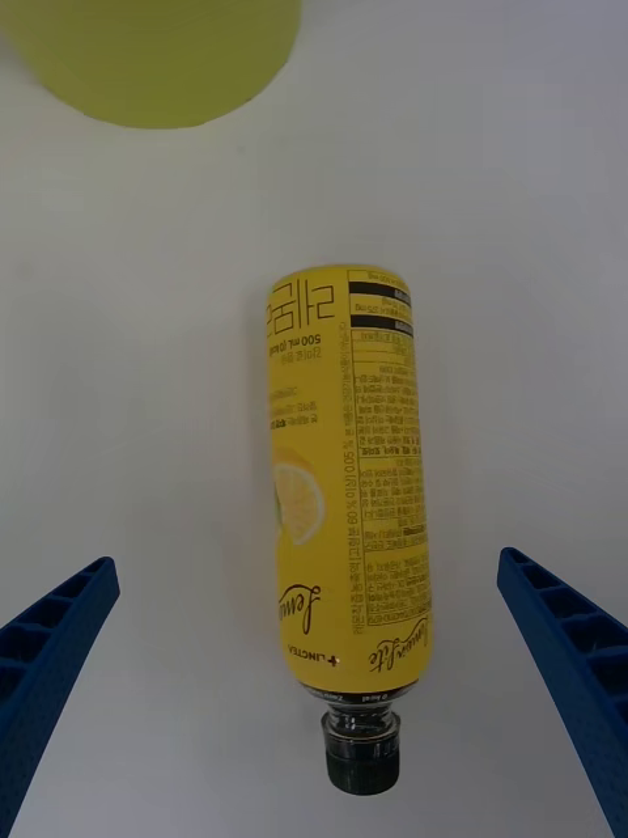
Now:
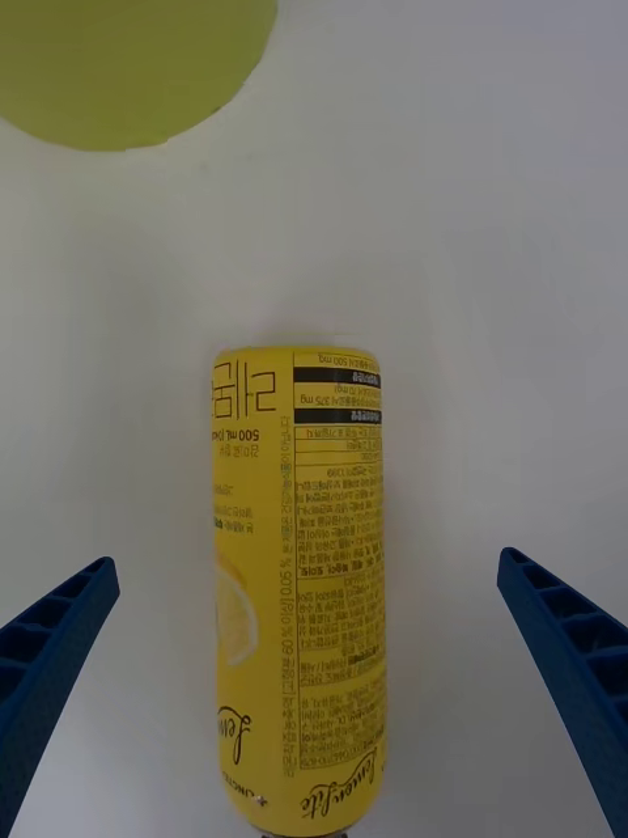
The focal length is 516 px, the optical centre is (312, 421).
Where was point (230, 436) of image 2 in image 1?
[293, 344]
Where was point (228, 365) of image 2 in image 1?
[289, 286]
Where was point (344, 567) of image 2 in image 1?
[396, 450]
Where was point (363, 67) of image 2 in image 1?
[373, 68]
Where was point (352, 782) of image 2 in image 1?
[411, 640]
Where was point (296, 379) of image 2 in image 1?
[351, 291]
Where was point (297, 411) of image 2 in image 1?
[353, 317]
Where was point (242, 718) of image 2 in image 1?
[312, 589]
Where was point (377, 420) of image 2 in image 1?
[412, 335]
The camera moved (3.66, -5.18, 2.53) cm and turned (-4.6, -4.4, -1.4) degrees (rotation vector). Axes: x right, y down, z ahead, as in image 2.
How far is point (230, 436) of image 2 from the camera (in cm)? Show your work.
Match in image 1: (293, 344)
Lens distortion: small
Without the rotation = (293, 344) rotated by (4.6, 4.4, 1.4) degrees = (335, 301)
Parallax in y = 301 - 436 = -135 px
Pixels from centre = 301 - 421 = -120 px
Depth = (focal length * move down - pixels from centre * move ahead) / parallax = (516 * (-5.18) - (-120) * 2.53) / (-135) = (-2672.88 - (-303.6)) / (-135) = -2369.28 / (-135) = 17.6 cm
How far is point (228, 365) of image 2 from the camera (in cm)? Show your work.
Match in image 1: (289, 286)
Lens distortion: small
Without the rotation = (289, 286) rotated by (4.6, 4.4, 1.4) degrees = (332, 241)
Parallax in y = 241 - 365 = -124 px
Pixels from centre = 241 - 421 = -180 px
Depth = (focal length * move down - pixels from centre * move ahead) / parallax = (516 * (-5.18) - (-180) * 2.53) / (-124) = (-2672.88 - (-455.4)) / (-124) = -2217.48 / (-124) = 17.9 cm
